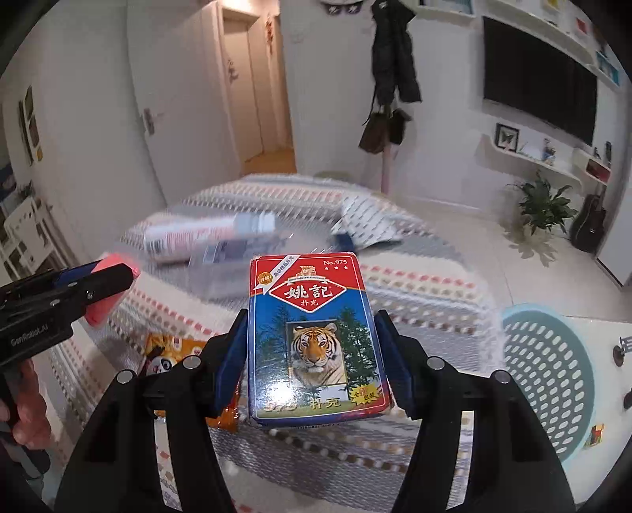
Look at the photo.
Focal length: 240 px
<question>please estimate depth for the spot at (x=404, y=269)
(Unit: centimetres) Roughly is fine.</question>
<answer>approximately 24 centimetres</answer>
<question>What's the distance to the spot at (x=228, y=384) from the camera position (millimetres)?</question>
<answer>approximately 75 millimetres</answer>
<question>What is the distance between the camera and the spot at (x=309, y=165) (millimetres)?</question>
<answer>approximately 1827 millimetres</answer>
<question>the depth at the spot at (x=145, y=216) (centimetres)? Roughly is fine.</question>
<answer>approximately 140 centimetres</answer>
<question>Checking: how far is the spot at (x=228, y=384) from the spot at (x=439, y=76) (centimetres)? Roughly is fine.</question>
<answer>approximately 174 centimetres</answer>
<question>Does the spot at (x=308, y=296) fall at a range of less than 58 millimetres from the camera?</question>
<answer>no</answer>
